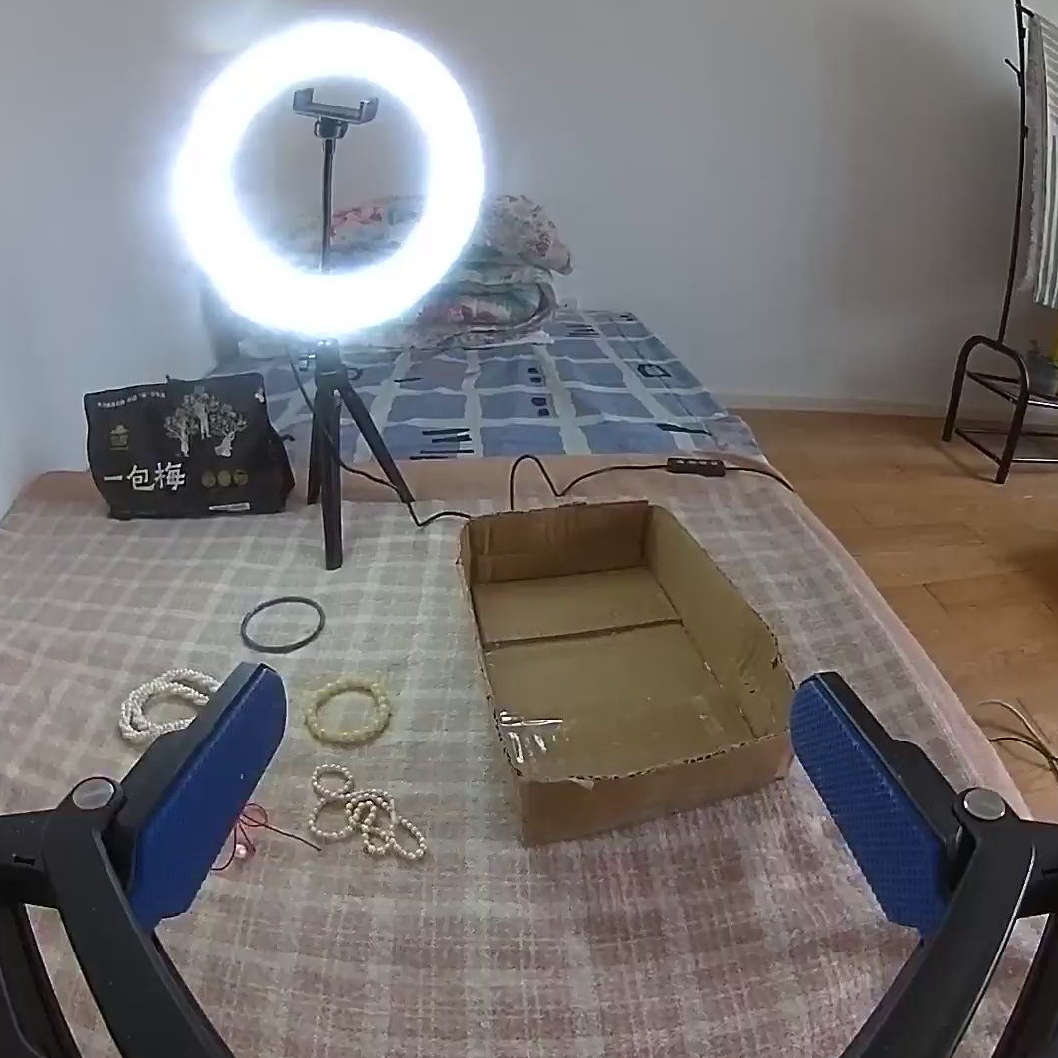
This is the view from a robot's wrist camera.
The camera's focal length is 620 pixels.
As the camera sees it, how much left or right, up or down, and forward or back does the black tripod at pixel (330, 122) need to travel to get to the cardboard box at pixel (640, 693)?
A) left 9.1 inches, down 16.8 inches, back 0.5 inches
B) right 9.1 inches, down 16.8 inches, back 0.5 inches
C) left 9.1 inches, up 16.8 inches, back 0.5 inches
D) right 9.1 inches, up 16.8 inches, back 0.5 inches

B) right 9.1 inches, down 16.8 inches, back 0.5 inches

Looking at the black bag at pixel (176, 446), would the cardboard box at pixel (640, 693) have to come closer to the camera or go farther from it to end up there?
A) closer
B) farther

B) farther

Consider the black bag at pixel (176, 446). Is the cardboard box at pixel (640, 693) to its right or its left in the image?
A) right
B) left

A) right

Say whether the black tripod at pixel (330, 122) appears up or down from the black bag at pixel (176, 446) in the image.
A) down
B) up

B) up

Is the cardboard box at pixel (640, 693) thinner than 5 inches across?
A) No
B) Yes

A) No

